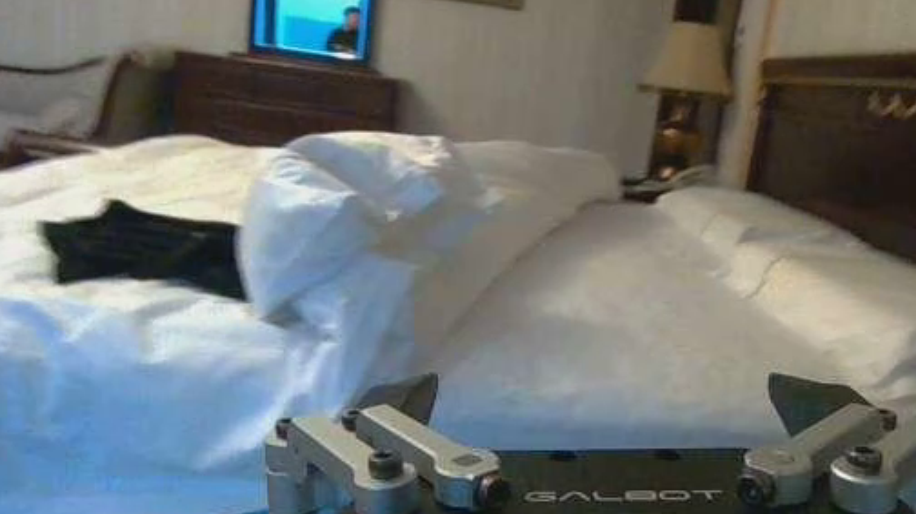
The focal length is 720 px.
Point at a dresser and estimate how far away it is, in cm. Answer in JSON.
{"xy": [246, 100], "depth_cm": 371.9}
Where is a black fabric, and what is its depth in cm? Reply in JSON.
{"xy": [126, 242], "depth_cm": 112.7}
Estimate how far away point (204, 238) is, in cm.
115.4
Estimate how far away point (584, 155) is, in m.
2.19
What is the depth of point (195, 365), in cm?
85.4
